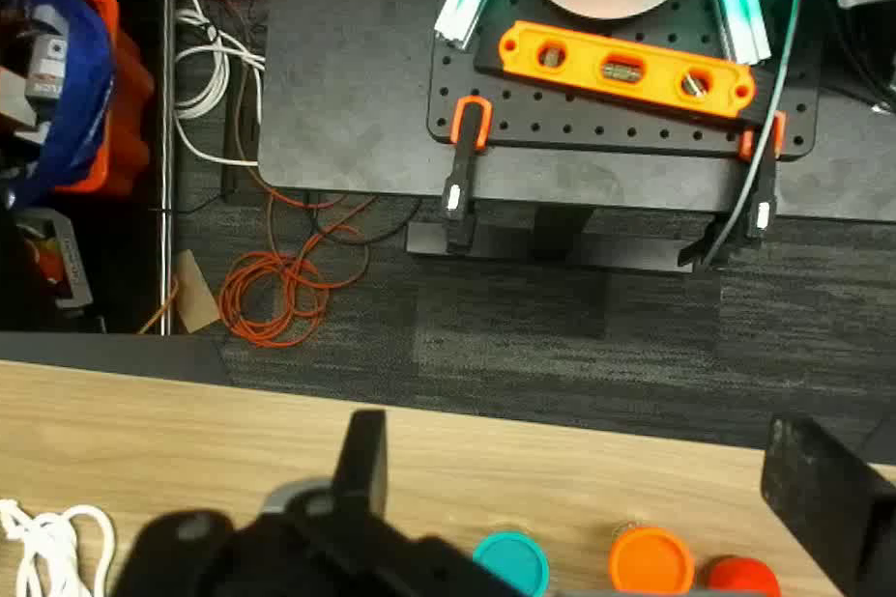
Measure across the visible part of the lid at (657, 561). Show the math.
Physical size: about 5.2 cm
Edges: (609, 561), (693, 561)
Size in pixels = 693 - 609 = 84 px
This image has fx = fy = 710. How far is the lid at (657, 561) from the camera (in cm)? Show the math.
Distance from the camera = focal length * physical size / size in pixels = 710 * 5.2 / 84 = 44.0 cm
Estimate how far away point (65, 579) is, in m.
0.528
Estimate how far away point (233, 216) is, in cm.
166.0
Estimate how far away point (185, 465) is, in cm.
53.0
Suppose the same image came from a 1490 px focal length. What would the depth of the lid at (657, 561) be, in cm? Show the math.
Distance from the camera = focal length * physical size / size in pixels = 1490 * 5.2 / 84 = 92.2 cm
